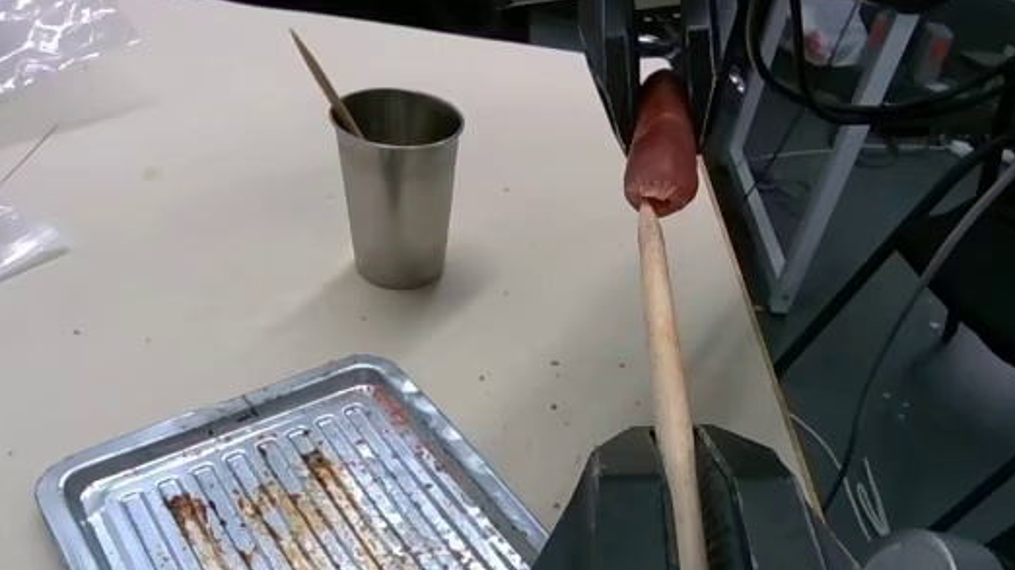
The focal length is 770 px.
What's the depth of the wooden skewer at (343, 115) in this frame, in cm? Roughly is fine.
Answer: 37 cm
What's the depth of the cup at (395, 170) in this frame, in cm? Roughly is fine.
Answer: 36 cm
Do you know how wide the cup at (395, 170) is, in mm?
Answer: 52 mm
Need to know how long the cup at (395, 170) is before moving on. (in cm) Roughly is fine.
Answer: 10 cm
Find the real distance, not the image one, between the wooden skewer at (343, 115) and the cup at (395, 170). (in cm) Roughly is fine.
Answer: 4 cm
